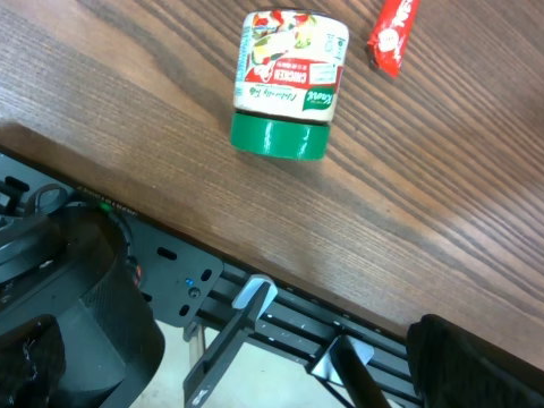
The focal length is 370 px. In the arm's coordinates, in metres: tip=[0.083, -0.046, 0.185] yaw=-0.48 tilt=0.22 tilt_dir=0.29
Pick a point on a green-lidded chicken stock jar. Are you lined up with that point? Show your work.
Green-lidded chicken stock jar: at (294, 43)
Spot straight below the gripper: (198, 171)
Offset right in the image: about 0.052 m
Offset up in the image: about 0.086 m
Image right, in the arm's axes = (cos(yaw), sin(yaw)) = (cos(-0.48), sin(-0.48)) = (0.887, -0.462)
Image up, in the arm's axes = (-sin(yaw), cos(yaw)) = (0.462, 0.887)
Move = offset right * image right + offset up * image up = 0.052 * (0.887, -0.462) + 0.086 * (0.462, 0.887) = (0.086, 0.052) m
Target = tip + move = (0.083, -0.046) + (0.086, 0.052) = (0.169, 0.006) m
Distance to move = sqrt(0.086^2 + 0.052^2) = 0.100 m
Lined up (within 0.02 m)? 0.100 >= 0.02, so no
